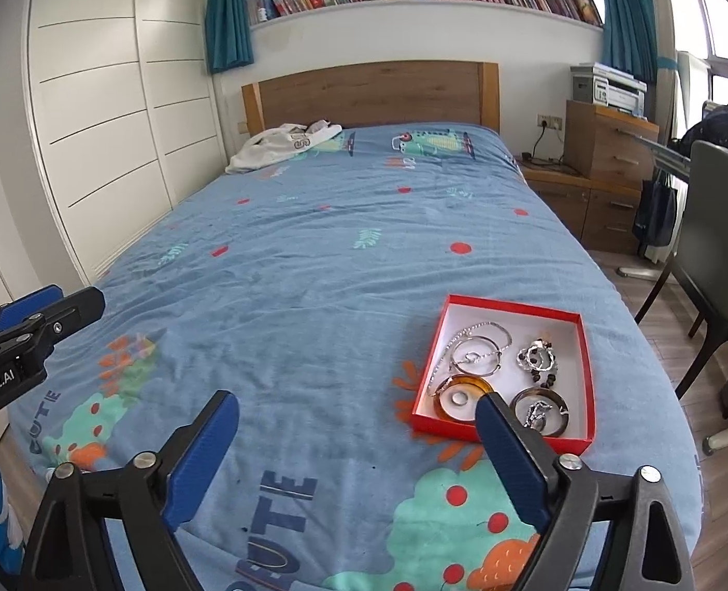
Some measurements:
### How far do you reckon the spot at pixel (339, 292) is from the spot at pixel (437, 435)?
A: 0.528 meters
B: 0.090 meters
C: 0.293 meters
D: 0.162 meters
C: 0.293 meters

### Quick one: depth of the spot at pixel (457, 418)?
A: 0.052 meters
B: 0.097 meters
C: 0.179 meters
D: 0.331 meters
D: 0.331 meters

### Farther one, the spot at pixel (339, 292) or the spot at pixel (530, 336)?
A: the spot at pixel (339, 292)
B: the spot at pixel (530, 336)
A: the spot at pixel (339, 292)

